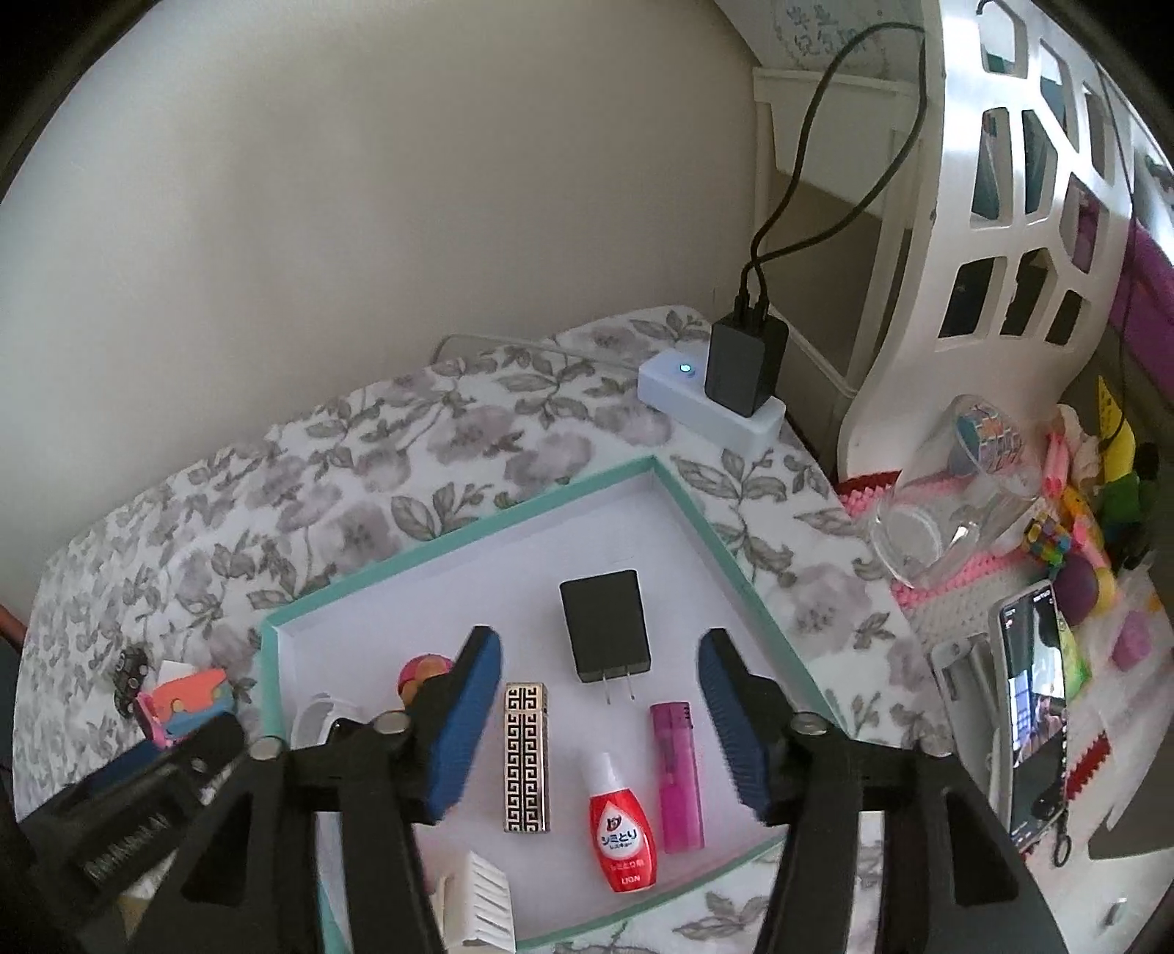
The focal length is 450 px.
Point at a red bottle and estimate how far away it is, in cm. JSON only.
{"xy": [621, 830], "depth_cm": 17.0}
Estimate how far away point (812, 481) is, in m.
0.30
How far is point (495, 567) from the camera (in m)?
0.28
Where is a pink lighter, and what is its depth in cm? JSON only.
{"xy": [675, 770], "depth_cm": 19.4}
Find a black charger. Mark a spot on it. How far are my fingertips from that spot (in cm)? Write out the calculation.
Where the fingertips would meet: at (598, 642), depth ~ 12.9 cm
Black charger: at (607, 623), depth ~ 22.6 cm
Forward = object depth - fingertip depth = 22.6 - 12.9 = 9.7 cm
Right of the fingertips ~ 0.5 cm
Down from the fingertips ~ 1.7 cm
Total distance = sqrt(forward**2 + right**2 + down**2) = sqrt(9.7**2 + 0.5**2 + 1.7**2) = 9.9 cm
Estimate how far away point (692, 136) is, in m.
0.33
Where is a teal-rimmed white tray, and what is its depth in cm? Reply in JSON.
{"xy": [470, 535], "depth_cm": 27.3}
